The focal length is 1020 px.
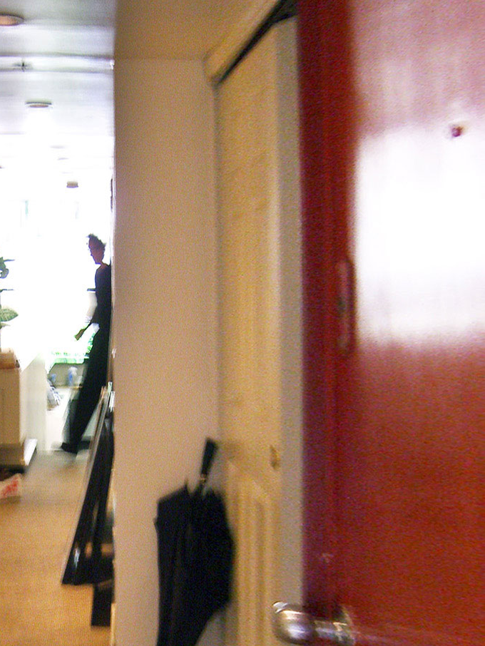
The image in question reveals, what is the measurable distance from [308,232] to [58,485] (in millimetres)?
6319

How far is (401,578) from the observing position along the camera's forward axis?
84 centimetres

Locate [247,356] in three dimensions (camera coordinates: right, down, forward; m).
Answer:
(0.02, 0.11, 3.19)

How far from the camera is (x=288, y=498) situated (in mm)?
2784

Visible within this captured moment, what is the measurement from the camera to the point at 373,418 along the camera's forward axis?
90cm

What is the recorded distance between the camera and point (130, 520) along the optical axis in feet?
11.8

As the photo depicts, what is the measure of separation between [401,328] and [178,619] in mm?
2703

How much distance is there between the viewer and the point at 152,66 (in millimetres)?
3564

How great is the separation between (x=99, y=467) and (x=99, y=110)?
1.80 m

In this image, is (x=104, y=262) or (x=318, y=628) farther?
(x=104, y=262)

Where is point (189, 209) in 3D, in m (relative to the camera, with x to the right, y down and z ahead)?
(-0.18, -0.40, 3.59)

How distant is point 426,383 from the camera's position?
30.6 inches

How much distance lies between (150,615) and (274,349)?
128cm

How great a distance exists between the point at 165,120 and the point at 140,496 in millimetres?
1314

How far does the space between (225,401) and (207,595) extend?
651 millimetres

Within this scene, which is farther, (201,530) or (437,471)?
(201,530)

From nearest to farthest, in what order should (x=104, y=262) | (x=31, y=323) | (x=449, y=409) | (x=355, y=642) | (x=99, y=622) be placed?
(x=449, y=409), (x=355, y=642), (x=99, y=622), (x=104, y=262), (x=31, y=323)

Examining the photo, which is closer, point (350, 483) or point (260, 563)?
point (350, 483)

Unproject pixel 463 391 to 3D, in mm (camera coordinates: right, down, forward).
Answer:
(154, 47, 707)

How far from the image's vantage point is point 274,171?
2794mm

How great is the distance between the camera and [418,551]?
80cm

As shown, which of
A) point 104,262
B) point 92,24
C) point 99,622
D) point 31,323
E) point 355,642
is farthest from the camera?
point 31,323

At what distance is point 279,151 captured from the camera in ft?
9.02
